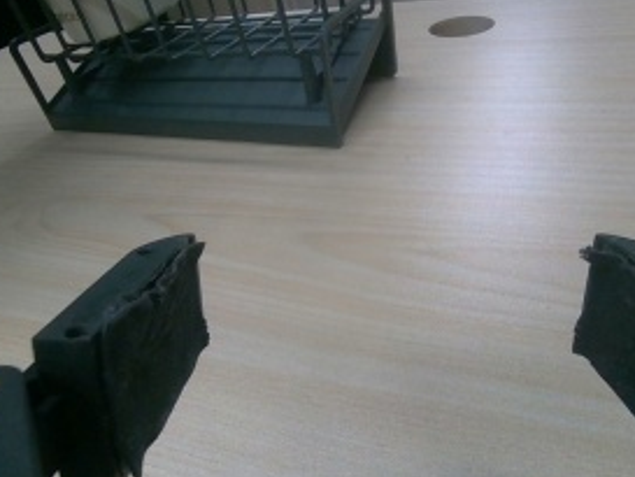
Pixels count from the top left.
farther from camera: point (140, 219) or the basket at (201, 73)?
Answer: The basket at (201, 73), it's more distant.
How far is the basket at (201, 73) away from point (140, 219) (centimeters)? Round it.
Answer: I get 12 cm.
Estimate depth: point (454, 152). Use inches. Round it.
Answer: I'd say 10 in.
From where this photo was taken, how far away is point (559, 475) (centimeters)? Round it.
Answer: About 12 cm.
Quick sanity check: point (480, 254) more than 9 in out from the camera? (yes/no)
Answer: no
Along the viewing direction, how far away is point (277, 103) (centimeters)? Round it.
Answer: Estimated at 28 cm.
